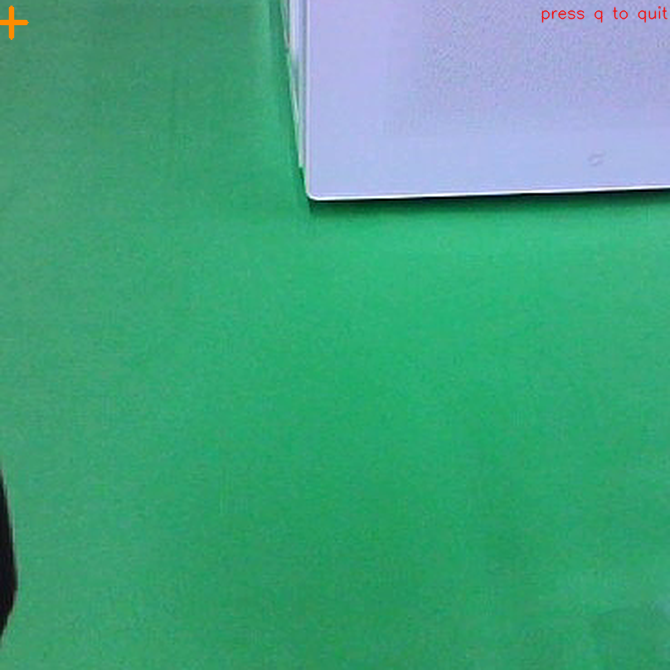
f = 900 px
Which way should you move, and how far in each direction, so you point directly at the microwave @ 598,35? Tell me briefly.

To face the microwave @ 598,35 head-on, the hand should translate 11.8 centimetres right and 2.8 centimetres up.

